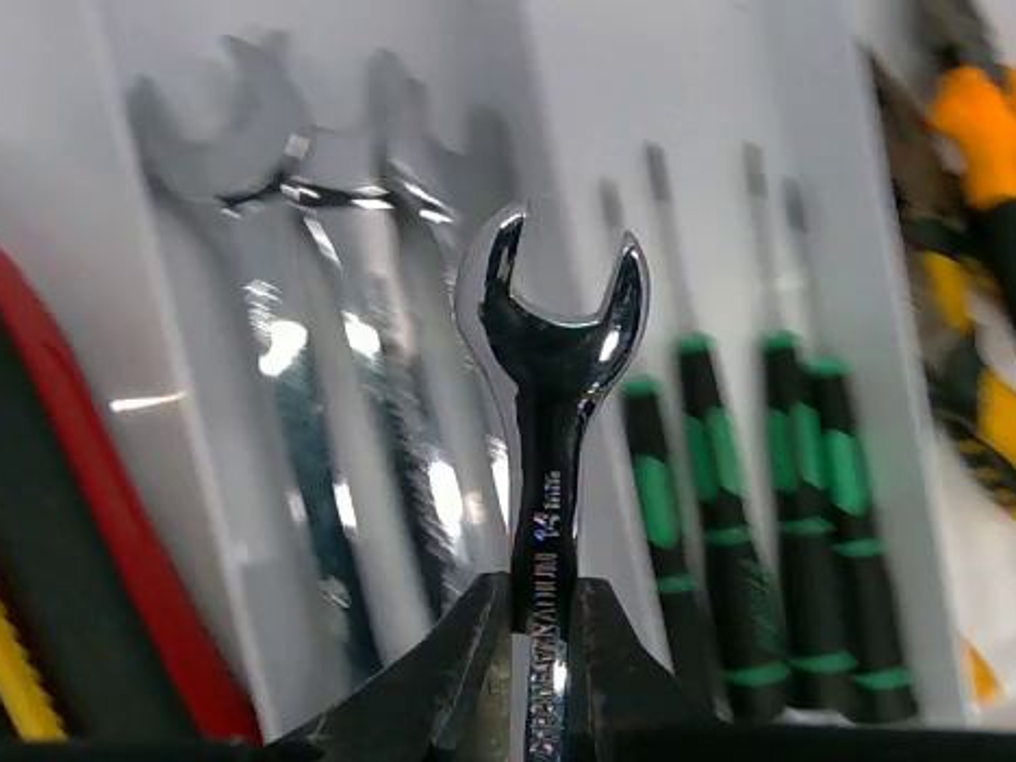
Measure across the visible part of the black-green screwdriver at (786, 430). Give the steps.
Real span ≈ 1.5 cm
Endpoints: (766, 433), (820, 427)
Span in pixels = √((820 - 766)² + (433 - 427)²) = 54 px
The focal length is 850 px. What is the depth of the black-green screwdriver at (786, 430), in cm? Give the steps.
Depth = focal length · real span / span in pixels = 850 · 1.5 / 54 = 23.6 cm
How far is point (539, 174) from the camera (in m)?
0.201
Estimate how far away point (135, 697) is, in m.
0.144
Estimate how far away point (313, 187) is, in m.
0.184
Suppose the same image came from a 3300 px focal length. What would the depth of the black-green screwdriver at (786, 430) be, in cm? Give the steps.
Depth = focal length · real span / span in pixels = 3300 · 1.5 / 54 = 91.7 cm
